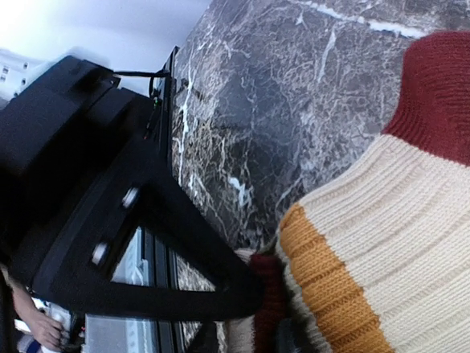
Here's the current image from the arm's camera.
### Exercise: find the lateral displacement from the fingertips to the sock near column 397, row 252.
right 1.5 in

